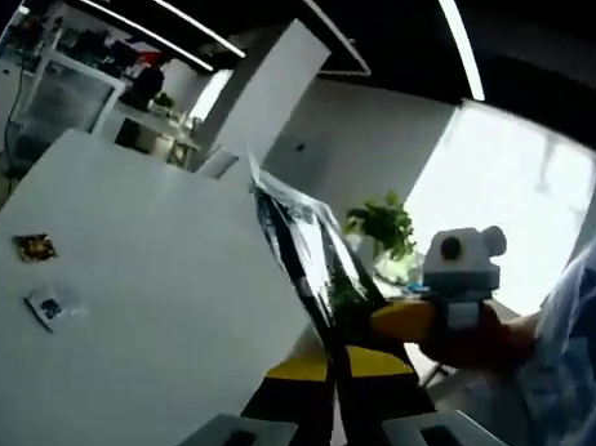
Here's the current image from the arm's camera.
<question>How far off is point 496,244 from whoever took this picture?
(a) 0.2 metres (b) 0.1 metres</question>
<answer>a</answer>
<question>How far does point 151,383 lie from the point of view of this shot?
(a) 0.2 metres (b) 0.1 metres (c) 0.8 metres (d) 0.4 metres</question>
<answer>a</answer>
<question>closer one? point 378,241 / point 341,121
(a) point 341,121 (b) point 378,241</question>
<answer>b</answer>
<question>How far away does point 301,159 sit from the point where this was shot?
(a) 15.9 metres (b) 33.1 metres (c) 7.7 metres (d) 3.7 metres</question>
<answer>d</answer>
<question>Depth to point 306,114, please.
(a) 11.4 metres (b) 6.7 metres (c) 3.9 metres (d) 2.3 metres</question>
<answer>c</answer>
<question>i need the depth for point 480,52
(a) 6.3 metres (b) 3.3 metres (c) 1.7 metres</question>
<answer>c</answer>
